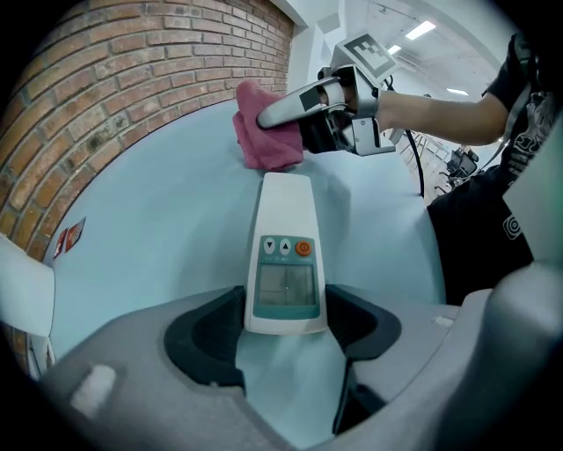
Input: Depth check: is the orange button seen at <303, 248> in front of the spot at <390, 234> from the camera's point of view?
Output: yes
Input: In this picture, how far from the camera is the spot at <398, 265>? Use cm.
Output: 12.4 centimetres
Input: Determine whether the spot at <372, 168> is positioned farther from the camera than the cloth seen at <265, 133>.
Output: yes
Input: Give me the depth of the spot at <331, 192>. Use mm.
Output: 175 millimetres
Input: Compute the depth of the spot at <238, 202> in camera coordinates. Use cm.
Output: 15.0 centimetres
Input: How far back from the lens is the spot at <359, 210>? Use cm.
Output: 16.3 centimetres
